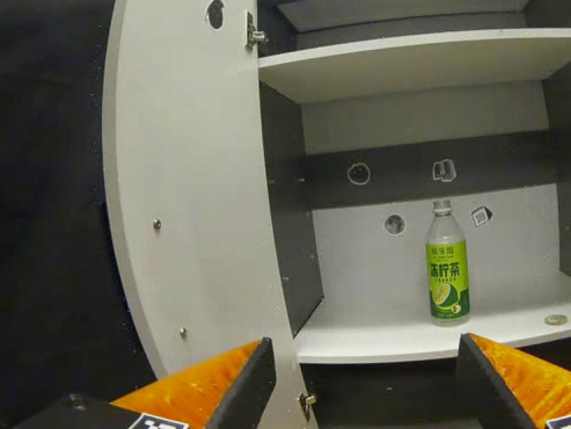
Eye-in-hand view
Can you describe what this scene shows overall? A white cabinet with dark trim stands with its door open, and a single bottle sits on one of its shelves. Small stickers or markings are on the back panel. Two dark gripper fingers with orange parts reach in from the bottom of the view.
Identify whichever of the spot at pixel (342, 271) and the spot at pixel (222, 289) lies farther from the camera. spot at pixel (342, 271)
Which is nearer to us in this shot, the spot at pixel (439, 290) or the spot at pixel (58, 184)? spot at pixel (439, 290)
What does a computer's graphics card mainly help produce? Images on the screen
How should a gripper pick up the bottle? Close gently around the middle of its body and lift it straight up, keeping it upright.
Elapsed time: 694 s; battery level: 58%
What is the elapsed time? 694 s
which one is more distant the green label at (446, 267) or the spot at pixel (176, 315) green label at (446, 267)
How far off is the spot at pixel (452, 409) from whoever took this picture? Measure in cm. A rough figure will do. 50
